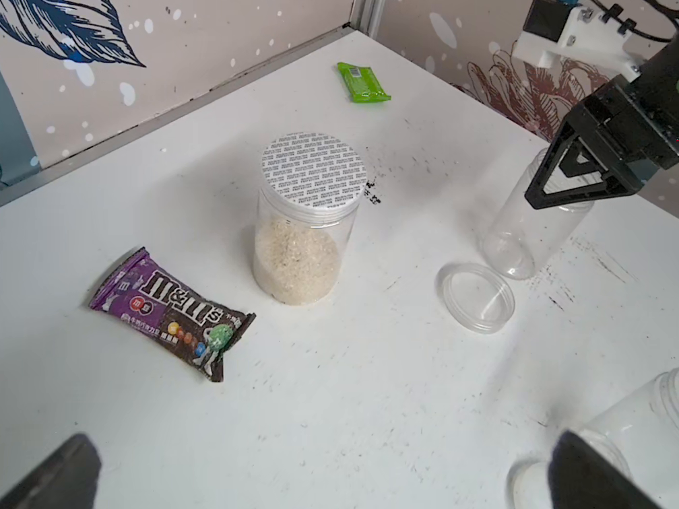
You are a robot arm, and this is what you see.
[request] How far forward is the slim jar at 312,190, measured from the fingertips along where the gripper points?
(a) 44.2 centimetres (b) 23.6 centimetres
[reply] (b)
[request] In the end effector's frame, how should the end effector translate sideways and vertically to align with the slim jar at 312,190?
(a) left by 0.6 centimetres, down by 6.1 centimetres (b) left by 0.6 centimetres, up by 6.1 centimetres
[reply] (a)
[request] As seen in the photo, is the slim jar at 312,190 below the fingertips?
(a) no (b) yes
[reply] (a)
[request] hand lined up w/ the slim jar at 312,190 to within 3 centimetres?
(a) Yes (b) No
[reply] (b)
